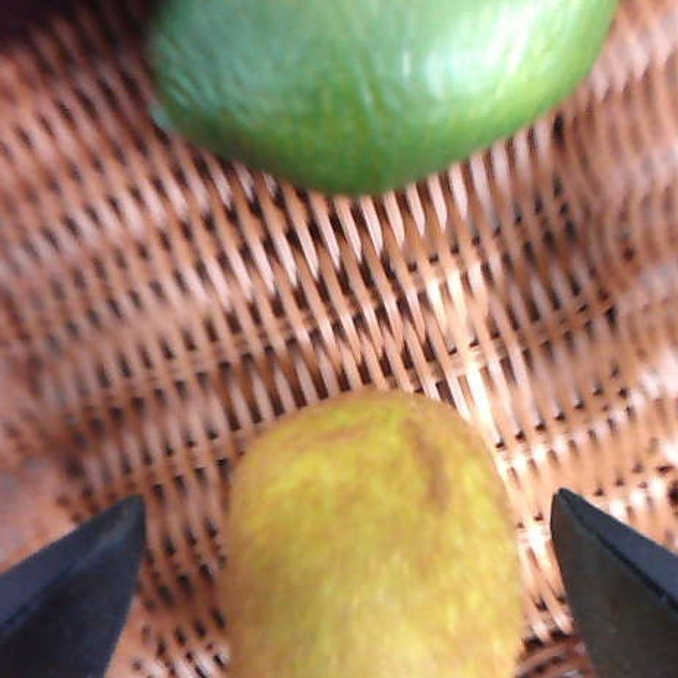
Measure how far the green fruit located at (x=377, y=81) sits above or below the gripper's centerline in the wrist view.
Answer:
0.074 m up
What's the z-distance of the yellow-orange fruit located at (x=369, y=549) from the camera?
Answer:
0.107 m
Give the horizontal offset in the image from the fingertips to the yellow-orange fruit located at (x=369, y=549).
Answer:
0.002 m to the right
Which way is the green fruit located at (x=377, y=81) from the fingertips, left or right, and how far?
Answer:
0.003 m to the right
